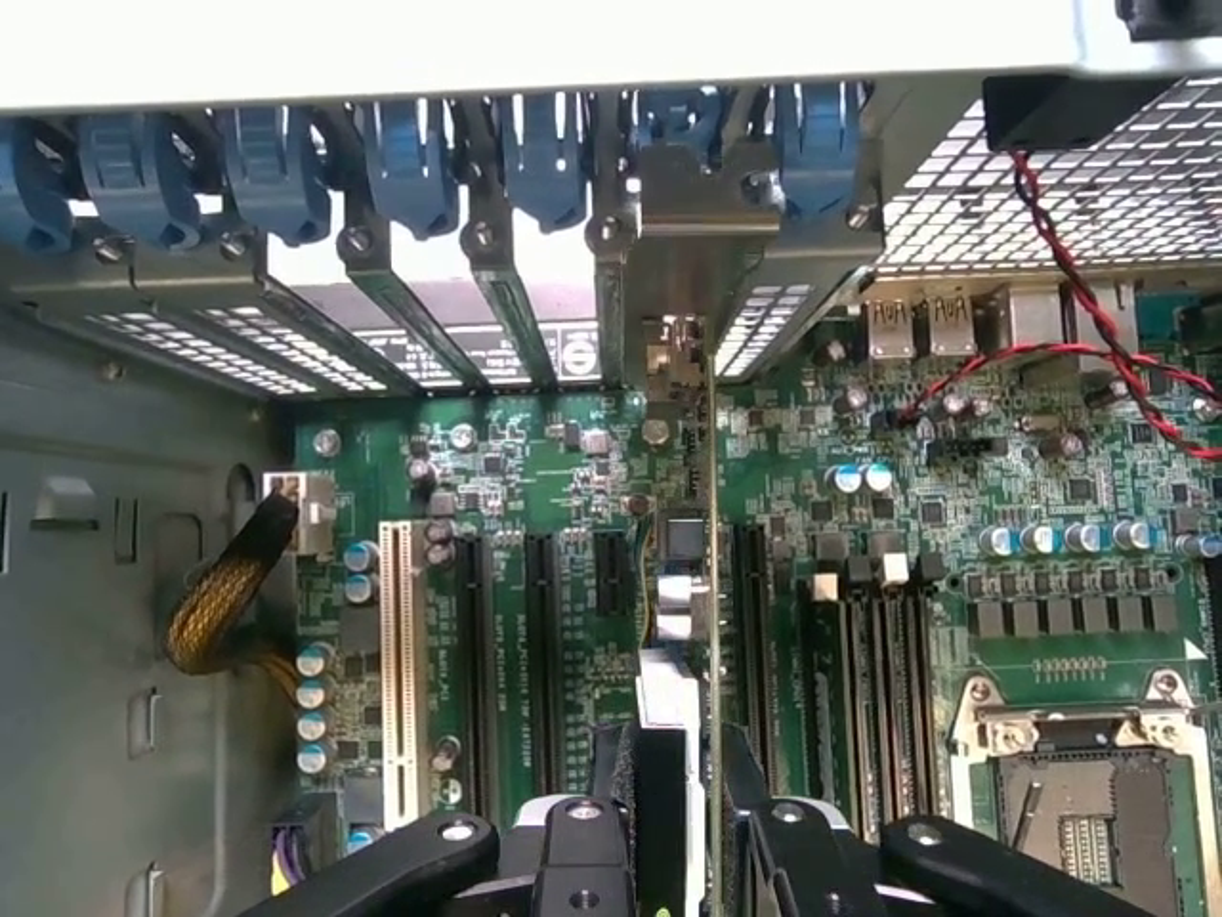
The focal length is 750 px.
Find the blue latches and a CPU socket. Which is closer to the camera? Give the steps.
Blue latches: pixel (411, 161), depth ≈ 10.7 cm
CPU socket: pixel (1068, 784), depth ≈ 21.9 cm
Depths: 10.7 < 21.9
Closer to the camera: blue latches
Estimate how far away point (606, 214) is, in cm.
12.1
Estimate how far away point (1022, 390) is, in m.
0.230
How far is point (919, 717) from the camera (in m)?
0.219
